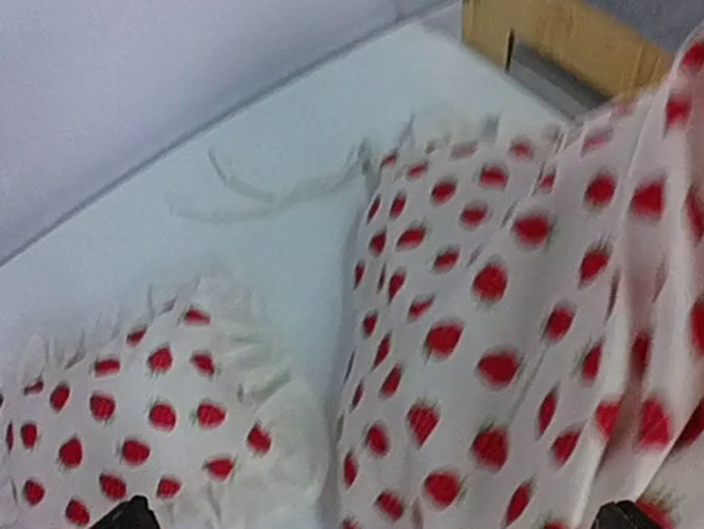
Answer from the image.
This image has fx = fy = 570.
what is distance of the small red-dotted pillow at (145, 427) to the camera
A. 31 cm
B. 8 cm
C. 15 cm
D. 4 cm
A
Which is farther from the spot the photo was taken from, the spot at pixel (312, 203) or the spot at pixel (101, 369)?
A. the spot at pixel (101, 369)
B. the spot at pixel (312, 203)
B
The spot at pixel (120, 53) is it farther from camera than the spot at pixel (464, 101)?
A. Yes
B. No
B
